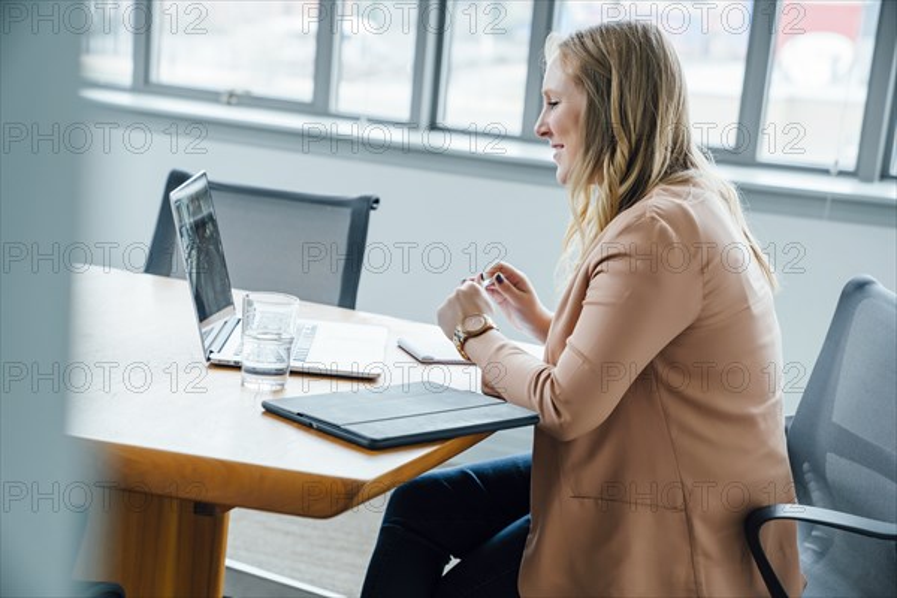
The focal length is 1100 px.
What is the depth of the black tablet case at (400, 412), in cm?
140.4
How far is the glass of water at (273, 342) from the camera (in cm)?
156.0
